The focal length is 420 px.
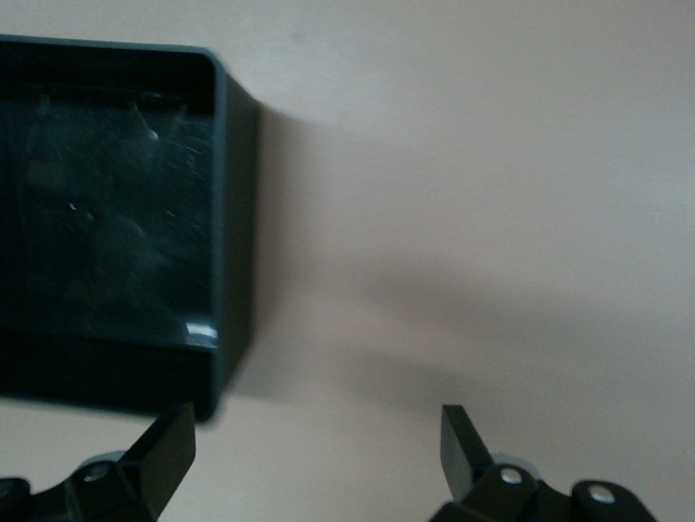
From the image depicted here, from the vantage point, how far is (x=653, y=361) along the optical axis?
1.162 ft

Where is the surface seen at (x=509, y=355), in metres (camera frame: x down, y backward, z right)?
(0.080, -0.364, 0.139)

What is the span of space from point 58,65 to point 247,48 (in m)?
0.133

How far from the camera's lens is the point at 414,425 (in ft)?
1.260

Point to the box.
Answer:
(234, 218)

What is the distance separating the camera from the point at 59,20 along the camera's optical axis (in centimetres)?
33.9

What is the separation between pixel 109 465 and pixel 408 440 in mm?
321

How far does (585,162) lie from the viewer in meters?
0.328

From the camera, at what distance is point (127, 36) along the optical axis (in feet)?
1.108

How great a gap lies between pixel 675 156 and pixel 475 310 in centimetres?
19.4

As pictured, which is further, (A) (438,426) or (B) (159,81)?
(A) (438,426)

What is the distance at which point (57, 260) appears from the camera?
36.8 cm

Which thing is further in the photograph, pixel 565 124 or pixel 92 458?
pixel 92 458

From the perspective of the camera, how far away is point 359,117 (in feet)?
1.103

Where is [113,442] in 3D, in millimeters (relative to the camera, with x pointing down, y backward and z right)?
(179, -416, -236)

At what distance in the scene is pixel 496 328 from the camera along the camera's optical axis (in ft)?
1.181

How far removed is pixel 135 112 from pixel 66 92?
6.0 centimetres
